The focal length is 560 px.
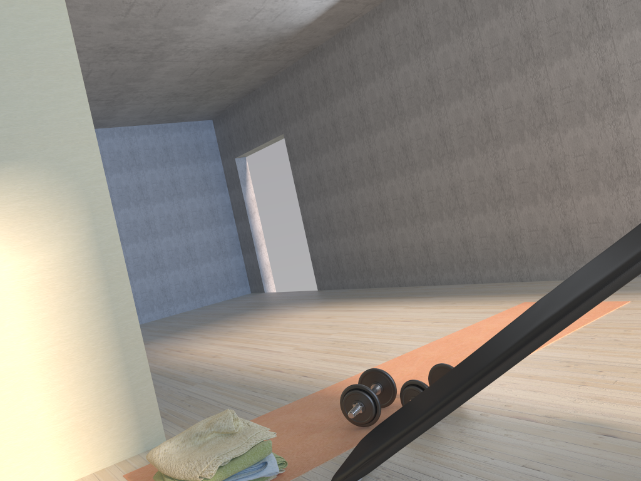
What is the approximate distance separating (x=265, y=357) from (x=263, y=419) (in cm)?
132

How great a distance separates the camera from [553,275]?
439 centimetres

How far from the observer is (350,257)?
646 centimetres

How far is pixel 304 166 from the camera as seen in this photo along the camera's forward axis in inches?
270

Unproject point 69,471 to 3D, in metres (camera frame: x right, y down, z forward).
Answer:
(-1.05, 0.97, 2.33)

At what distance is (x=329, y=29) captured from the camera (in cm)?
571

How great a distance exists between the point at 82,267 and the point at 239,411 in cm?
104

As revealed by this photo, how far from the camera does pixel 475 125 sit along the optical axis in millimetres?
4701

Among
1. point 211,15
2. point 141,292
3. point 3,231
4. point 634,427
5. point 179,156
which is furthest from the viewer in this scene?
point 179,156

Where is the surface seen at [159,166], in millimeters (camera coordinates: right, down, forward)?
(-2341, -1072, 8092)

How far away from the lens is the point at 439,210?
17.1 ft

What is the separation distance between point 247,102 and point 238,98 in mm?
134

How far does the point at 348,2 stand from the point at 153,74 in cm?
224

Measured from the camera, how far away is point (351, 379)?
291 centimetres

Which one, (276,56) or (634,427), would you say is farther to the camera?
(276,56)

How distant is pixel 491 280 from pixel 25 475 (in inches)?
150

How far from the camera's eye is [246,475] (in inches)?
71.9

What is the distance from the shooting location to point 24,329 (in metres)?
2.29

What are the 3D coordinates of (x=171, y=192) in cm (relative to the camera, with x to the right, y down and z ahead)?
(-218, -70, 815)

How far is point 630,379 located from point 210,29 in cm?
438

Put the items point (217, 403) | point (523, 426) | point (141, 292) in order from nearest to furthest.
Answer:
point (523, 426)
point (217, 403)
point (141, 292)

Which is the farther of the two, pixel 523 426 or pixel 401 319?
pixel 401 319
